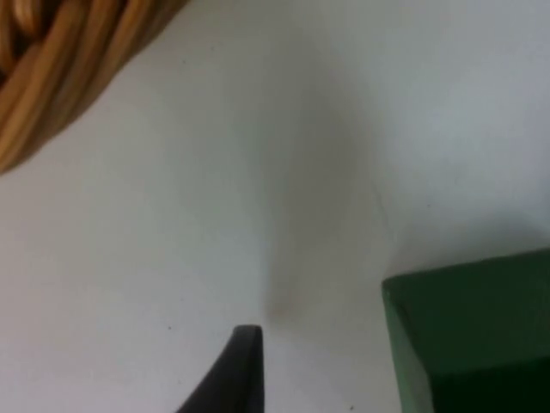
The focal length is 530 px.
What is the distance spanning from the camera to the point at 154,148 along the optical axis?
0.428 feet

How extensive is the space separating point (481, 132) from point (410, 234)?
3.0 centimetres

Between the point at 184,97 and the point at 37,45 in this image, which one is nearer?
the point at 37,45

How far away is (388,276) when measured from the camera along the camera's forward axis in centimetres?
13.6

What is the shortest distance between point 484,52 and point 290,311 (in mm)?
79

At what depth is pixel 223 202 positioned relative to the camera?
0.133 m

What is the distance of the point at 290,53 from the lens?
0.125 m

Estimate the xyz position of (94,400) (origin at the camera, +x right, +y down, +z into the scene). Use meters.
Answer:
(-0.050, 0.050, 0.145)

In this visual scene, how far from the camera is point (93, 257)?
0.137m

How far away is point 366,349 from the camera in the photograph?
140mm

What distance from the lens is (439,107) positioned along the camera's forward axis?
127 millimetres

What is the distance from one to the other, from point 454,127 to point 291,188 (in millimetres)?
42

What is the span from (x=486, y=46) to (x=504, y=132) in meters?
0.021

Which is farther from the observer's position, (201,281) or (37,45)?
(201,281)

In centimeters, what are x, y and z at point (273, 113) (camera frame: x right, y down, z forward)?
(-0.1, -2.5, 12.8)

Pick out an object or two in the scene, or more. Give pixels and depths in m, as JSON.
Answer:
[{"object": "green cube", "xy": [468, 330], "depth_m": 0.103}]

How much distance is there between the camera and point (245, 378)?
9.1 centimetres
